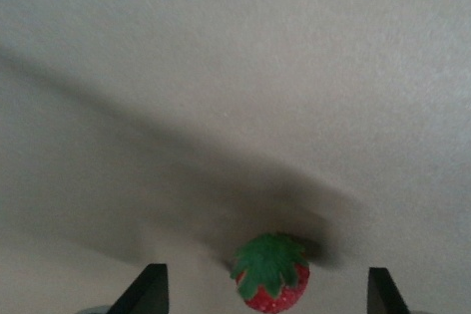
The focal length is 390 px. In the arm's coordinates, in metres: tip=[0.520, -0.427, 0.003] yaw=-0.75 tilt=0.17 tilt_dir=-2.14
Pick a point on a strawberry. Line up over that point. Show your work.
Strawberry: at (270, 271)
Where the gripper would land: (268, 292)
Offset right in the image ≈ 0.002 m
Offset up in the image ≈ 0.018 m
Image right, in the arm's axes = (cos(yaw), sin(yaw)) = (cos(-0.75), sin(-0.75)) = (0.732, -0.682)
Image up, in the arm's axes = (-sin(yaw), cos(yaw)) = (0.682, 0.732)
Move = offset right × image right + offset up × image up = 0.002 × (0.732, -0.682) + 0.018 × (0.682, 0.732) = (0.014, 0.012) m
New position = tip + move = (0.520, -0.427) + (0.014, 0.012) = (0.534, -0.415) m
Length of the move = √(0.014² + 0.012²) = 0.018 m
Already lined up (within 0.02 m)? 0.018 < 0.02, so yes
